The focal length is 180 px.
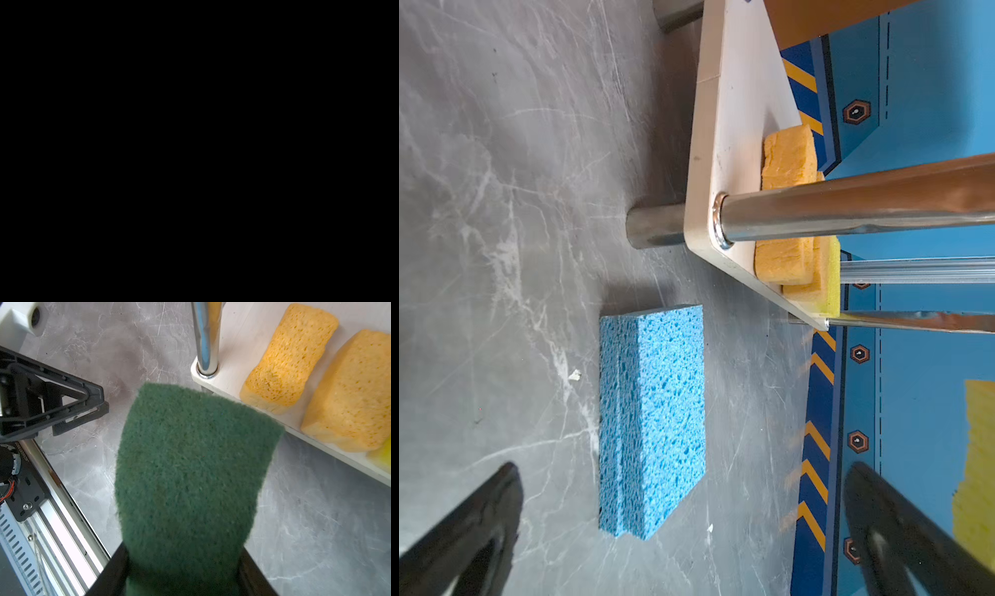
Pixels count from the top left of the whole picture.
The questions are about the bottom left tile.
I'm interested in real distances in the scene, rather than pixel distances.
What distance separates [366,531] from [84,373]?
508mm

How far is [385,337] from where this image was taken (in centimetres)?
18.4

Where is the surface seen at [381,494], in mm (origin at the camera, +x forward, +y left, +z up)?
(265, -256, -59)

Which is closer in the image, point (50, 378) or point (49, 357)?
point (50, 378)

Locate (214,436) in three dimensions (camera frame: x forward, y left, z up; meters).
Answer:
(0.076, -0.008, 0.005)

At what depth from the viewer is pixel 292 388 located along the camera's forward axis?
18.8 centimetres

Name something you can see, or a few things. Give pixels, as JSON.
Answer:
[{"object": "green-topped sponge", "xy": [192, 464]}]

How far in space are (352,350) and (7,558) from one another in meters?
0.579

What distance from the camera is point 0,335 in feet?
0.489

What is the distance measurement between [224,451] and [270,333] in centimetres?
22.0

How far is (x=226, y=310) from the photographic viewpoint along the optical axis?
232 mm

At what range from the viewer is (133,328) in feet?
1.025

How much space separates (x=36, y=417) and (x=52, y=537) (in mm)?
269

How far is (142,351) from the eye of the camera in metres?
0.308

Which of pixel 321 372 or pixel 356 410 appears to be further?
pixel 321 372

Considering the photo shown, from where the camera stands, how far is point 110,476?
29.7 centimetres

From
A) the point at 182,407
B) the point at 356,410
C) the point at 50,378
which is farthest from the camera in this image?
the point at 356,410

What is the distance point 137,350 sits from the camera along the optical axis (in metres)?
0.309
